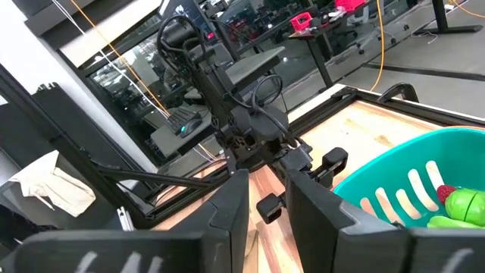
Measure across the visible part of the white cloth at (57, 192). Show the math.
Physical size ≈ 44.1 cm
Opposite edges: (31, 163), (77, 215)
Size in the image = sqrt((77 - 31)^2 + (215 - 163)^2) = 69 px
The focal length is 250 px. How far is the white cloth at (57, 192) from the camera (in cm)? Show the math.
Depth = focal length * physical size / size in the image = 250 * 44.1 / 69 = 159.8 cm
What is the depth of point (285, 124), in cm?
43.8
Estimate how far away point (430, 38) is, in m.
2.660
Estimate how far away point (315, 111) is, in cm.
74.6
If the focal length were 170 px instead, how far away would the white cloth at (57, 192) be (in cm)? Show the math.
Depth = focal length * physical size / size in the image = 170 * 44.1 / 69 = 108.7 cm
